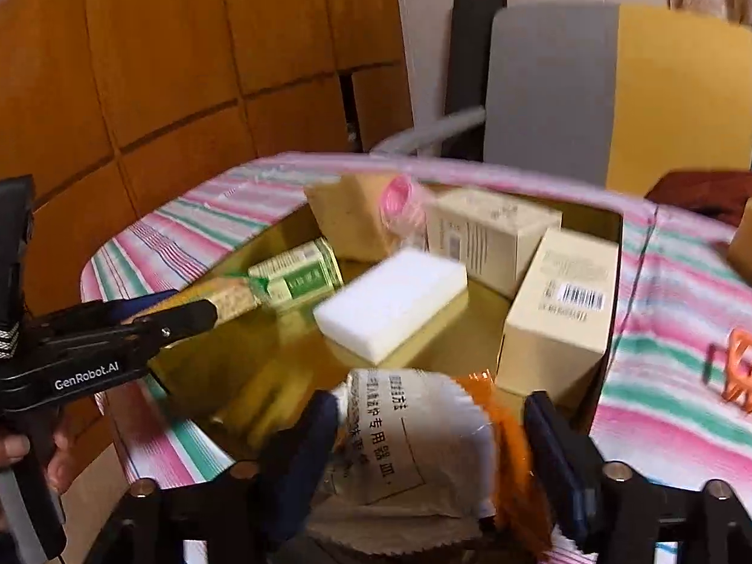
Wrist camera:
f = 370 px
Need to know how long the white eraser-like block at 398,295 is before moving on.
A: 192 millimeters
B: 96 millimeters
B
